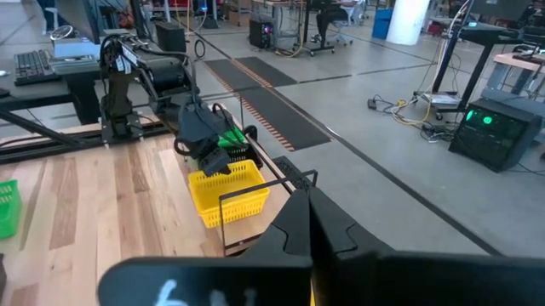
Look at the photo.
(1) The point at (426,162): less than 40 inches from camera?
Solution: no
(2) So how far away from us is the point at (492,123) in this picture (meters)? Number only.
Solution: 2.40
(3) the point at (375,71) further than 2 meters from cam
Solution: yes
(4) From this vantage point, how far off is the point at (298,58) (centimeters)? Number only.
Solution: 527
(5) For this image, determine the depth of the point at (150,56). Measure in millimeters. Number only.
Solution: 520
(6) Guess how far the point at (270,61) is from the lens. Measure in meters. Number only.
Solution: 5.00
